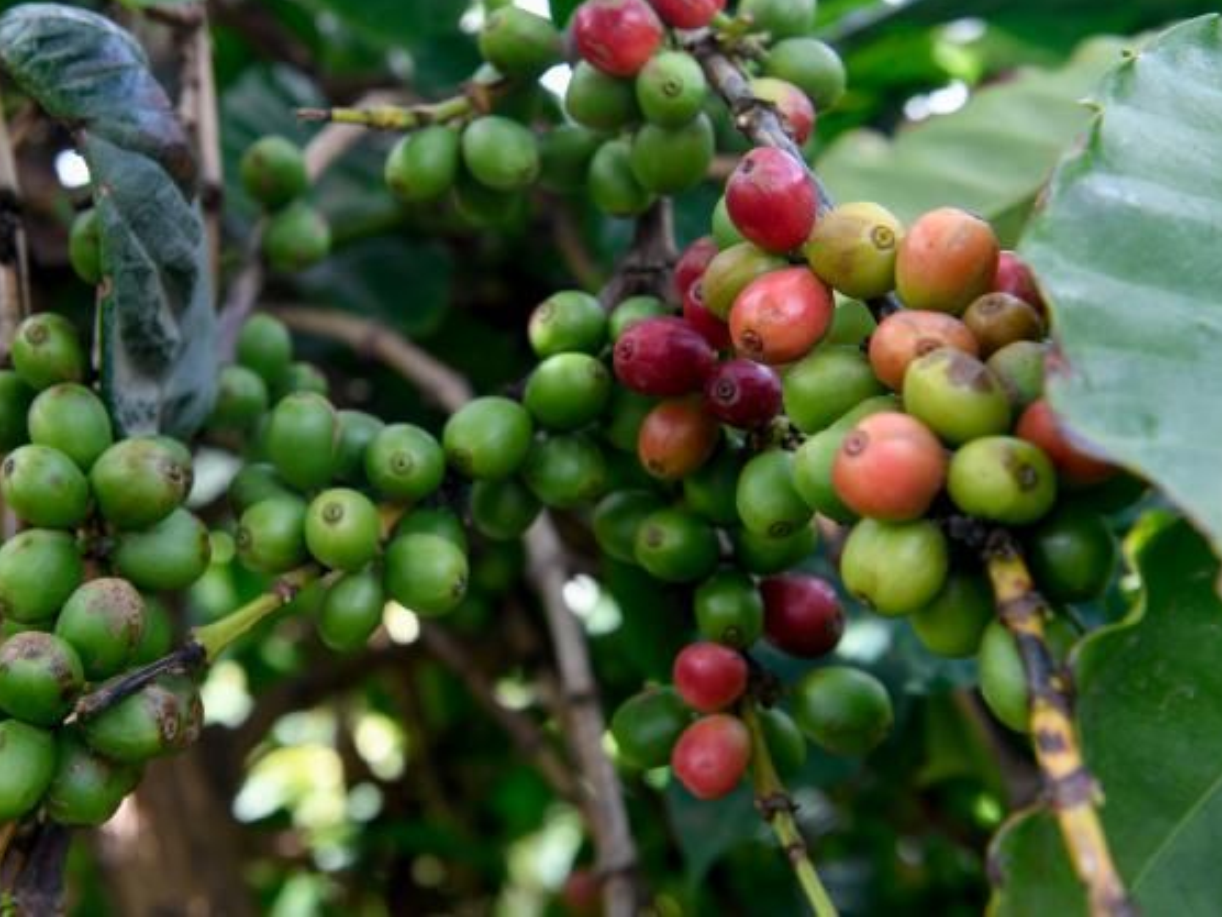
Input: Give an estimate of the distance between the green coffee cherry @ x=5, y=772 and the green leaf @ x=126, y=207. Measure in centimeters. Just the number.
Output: 8.3
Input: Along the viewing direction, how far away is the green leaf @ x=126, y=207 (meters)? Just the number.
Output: 0.339
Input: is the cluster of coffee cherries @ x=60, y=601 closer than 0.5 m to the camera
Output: yes
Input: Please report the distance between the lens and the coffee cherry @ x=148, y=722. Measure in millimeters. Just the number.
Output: 305
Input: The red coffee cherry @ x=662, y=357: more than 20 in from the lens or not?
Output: no
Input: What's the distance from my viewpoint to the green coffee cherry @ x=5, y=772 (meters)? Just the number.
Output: 0.297
